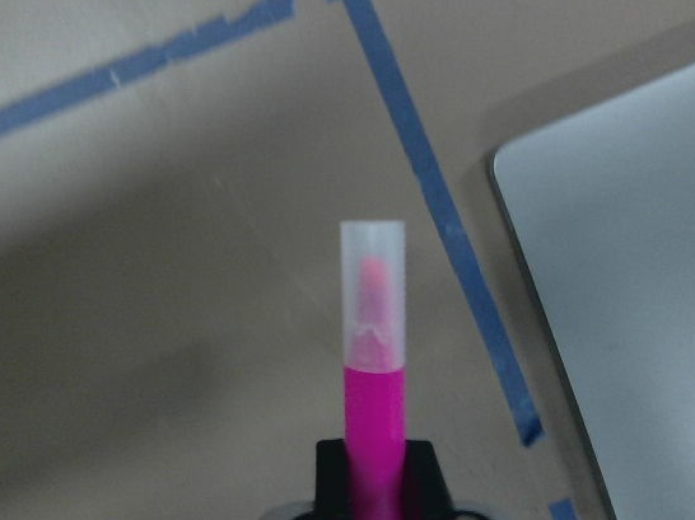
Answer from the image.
depth of the magenta pen at (374, 384)
[millimetres] No need to be exact.
140
Checking: how far is the silver notebook at (643, 289) from my camera right now? [millimetres] No need to be exact.
238
Estimate how far from the lens the point at (383, 150) is. [millimetres] No need to be exact.
227
